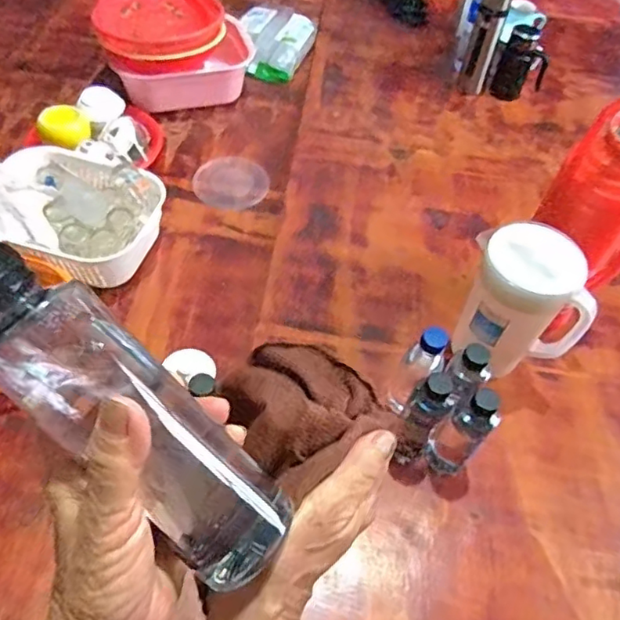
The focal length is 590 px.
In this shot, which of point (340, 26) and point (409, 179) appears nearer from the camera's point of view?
point (409, 179)

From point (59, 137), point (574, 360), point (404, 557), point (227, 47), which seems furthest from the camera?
point (227, 47)

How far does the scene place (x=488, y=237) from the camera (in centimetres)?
77.5

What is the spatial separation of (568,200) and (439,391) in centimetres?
33.7

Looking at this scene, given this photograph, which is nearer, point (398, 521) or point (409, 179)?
point (398, 521)

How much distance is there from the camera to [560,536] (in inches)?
29.95

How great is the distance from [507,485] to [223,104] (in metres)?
0.967

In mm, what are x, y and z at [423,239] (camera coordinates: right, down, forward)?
(208, -130, 1073)

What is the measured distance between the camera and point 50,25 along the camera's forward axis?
1451 mm

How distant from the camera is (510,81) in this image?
134.7 centimetres

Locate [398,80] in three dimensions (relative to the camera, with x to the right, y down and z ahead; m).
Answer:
(0.211, -0.545, 1.391)

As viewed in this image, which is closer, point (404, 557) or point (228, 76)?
point (404, 557)

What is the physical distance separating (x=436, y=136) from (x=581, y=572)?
889mm

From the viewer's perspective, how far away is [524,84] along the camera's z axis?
137.0 centimetres

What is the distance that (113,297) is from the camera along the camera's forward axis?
3.163 feet

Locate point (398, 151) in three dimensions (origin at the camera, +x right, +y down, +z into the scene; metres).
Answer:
(0.183, -0.330, 1.219)

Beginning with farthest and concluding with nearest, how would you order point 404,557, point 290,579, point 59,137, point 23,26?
point 23,26 → point 59,137 → point 404,557 → point 290,579

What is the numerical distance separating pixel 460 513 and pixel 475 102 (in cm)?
96.6

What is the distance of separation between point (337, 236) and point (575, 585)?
2.110ft

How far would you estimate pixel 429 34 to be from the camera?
1570 mm

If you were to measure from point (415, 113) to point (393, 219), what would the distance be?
360 mm

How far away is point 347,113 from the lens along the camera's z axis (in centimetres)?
129.7

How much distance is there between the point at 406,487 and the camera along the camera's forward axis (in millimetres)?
787
